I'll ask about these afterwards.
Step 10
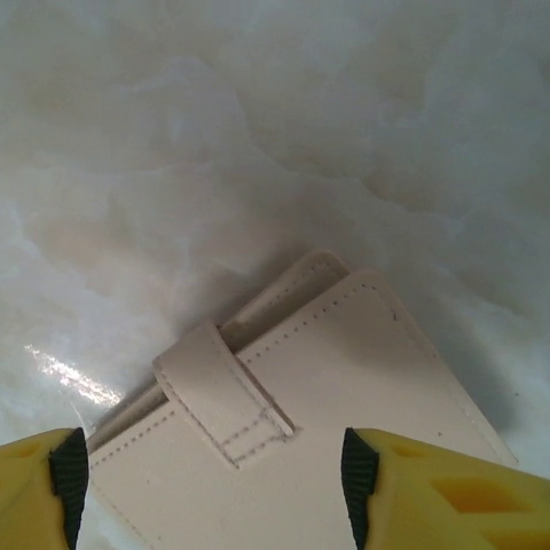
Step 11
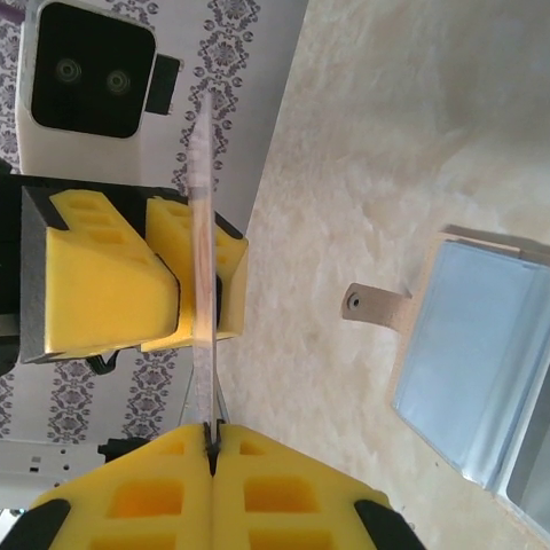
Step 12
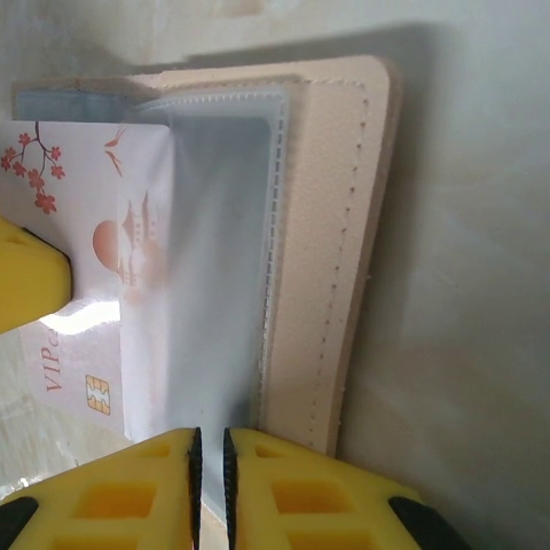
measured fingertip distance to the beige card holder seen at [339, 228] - 5.3 cm
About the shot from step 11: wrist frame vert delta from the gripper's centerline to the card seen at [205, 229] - up by 4.4 cm
